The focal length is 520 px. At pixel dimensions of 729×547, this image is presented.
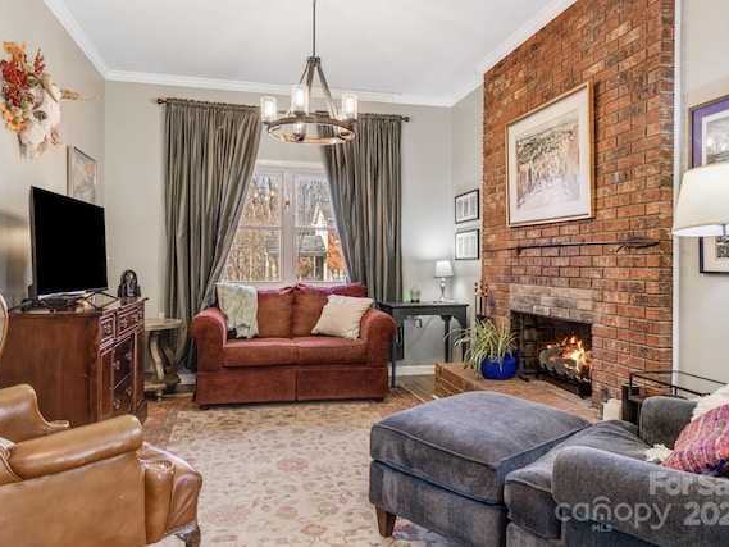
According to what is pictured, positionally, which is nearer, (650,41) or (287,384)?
(650,41)

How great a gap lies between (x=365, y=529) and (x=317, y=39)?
3.41 meters

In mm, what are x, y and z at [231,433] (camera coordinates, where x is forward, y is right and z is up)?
(3454, -889, -1069)

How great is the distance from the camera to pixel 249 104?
5.02 metres

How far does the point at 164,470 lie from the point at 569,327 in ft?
9.82

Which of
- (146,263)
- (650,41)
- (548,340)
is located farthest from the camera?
(146,263)

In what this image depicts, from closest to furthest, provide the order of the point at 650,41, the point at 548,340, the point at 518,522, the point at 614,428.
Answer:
the point at 518,522
the point at 614,428
the point at 650,41
the point at 548,340

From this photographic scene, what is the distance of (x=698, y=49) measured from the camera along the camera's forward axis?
98.5 inches

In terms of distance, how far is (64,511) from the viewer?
1.41 m

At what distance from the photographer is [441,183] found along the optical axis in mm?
5470

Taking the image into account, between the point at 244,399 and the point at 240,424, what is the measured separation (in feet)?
1.38

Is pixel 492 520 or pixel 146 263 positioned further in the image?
pixel 146 263

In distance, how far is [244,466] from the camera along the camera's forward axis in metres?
2.87

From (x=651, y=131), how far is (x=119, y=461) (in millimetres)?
2802

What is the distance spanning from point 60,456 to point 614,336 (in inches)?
107

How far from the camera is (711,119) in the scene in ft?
7.94

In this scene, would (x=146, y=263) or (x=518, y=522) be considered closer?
(x=518, y=522)

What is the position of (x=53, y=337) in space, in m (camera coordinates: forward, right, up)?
(2.70, -1.62, -0.33)

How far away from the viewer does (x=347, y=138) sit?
335 cm

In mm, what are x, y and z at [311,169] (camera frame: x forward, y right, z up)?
(5227, -531, 1050)

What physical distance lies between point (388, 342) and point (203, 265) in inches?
73.9

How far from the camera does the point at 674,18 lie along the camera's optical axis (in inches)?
102

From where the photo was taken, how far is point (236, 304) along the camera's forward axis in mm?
4426
